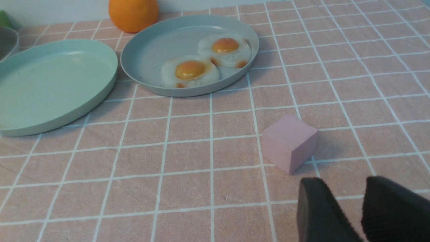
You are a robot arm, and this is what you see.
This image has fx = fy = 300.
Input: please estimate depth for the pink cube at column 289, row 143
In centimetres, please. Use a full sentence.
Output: Relative to the camera, the pink cube at column 289, row 143 sits at a depth of 25.2 centimetres.
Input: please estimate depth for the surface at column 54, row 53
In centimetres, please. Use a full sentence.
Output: Relative to the camera, the surface at column 54, row 53 sits at a depth of 46.1 centimetres.
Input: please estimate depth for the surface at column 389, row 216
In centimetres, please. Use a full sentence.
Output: Relative to the camera, the surface at column 389, row 216 sits at a depth of 9.4 centimetres.
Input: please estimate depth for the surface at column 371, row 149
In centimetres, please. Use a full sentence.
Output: Relative to the camera, the surface at column 371, row 149 sits at a depth of 28.3 centimetres.
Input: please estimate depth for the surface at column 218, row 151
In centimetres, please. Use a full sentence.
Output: Relative to the camera, the surface at column 218, row 151 sits at a depth of 29.9 centimetres.
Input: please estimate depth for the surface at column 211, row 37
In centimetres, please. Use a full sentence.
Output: Relative to the camera, the surface at column 211, row 37 sits at a depth of 45.0 centimetres.
